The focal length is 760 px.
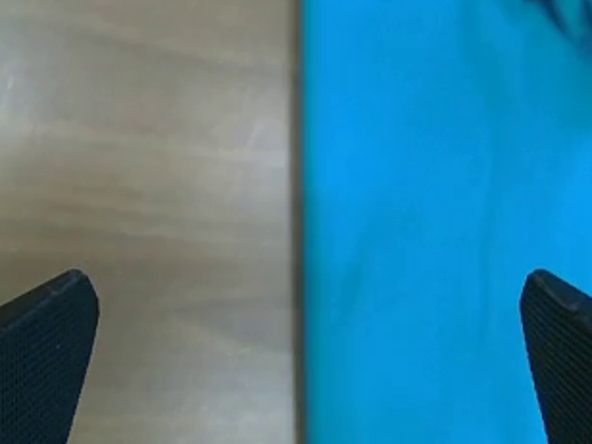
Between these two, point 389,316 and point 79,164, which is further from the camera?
point 389,316

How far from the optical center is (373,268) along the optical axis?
0.258 meters

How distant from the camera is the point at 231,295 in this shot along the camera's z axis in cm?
24.2

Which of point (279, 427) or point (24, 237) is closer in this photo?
point (24, 237)

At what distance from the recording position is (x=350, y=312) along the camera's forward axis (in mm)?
256

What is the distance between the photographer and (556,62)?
277 mm

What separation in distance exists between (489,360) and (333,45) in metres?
0.128

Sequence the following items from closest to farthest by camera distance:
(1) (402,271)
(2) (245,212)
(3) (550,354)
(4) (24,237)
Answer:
(3) (550,354), (4) (24,237), (2) (245,212), (1) (402,271)

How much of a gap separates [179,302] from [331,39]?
98 millimetres

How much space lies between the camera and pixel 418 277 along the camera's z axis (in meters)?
0.264

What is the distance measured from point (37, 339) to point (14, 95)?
0.112 meters

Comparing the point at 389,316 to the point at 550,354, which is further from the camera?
the point at 389,316

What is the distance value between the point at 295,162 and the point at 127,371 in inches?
3.29

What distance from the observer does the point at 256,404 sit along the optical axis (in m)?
0.248

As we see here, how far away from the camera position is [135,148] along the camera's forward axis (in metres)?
0.228

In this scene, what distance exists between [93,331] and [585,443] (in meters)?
0.095

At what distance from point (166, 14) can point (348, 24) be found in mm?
60

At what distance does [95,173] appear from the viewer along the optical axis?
0.225m

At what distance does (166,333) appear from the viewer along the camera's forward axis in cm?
23.6

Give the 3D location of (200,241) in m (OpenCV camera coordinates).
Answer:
(-0.029, 0.006, 0.237)

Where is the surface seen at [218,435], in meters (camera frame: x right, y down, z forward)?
(-0.025, 0.068, 0.244)

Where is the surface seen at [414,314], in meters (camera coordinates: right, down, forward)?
(0.042, 0.032, 0.265)

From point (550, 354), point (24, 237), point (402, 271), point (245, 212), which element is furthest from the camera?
point (402, 271)
